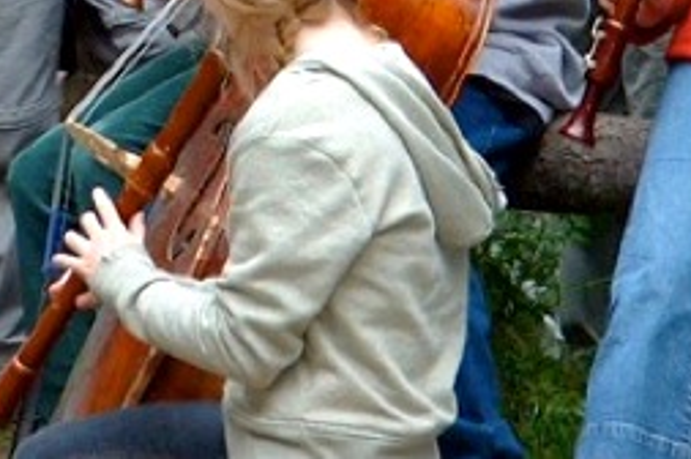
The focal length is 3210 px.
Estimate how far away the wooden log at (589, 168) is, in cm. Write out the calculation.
Opposite edges: (517, 174), (639, 174)
True span ≈ 18.2 cm
Apparent span = 639 − 517 = 122 px
Depth = focal length × true span / apparent span = 3210 × 18.2 / 122 = 478.9 cm
